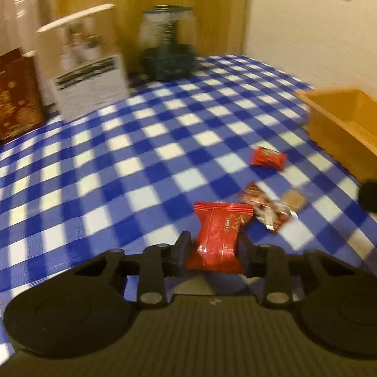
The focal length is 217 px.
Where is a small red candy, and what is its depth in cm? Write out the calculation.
Location: (268, 158)
Edges: (252, 154), (286, 162)
Span in pixels = √((286 − 252)² + (162 − 154)²) = 35 px
True span ≈ 4.1 cm
Distance = focal length × true span ÷ span in pixels = 217 × 4.1 ÷ 35 = 25.4 cm
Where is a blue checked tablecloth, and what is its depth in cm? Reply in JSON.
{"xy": [133, 162], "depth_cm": 24.9}
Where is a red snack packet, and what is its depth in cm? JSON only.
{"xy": [220, 235], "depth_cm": 14.7}
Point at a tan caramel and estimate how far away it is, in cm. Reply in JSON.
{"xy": [293, 200], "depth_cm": 20.6}
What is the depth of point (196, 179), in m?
0.235
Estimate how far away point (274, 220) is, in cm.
19.3
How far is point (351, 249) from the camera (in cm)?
17.8
